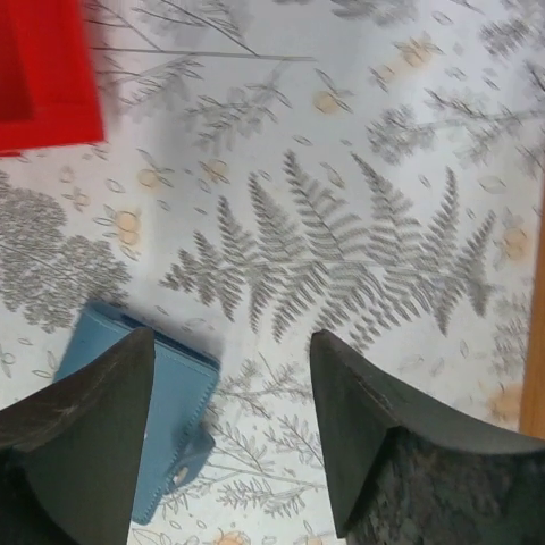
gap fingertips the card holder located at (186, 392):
9.9cm
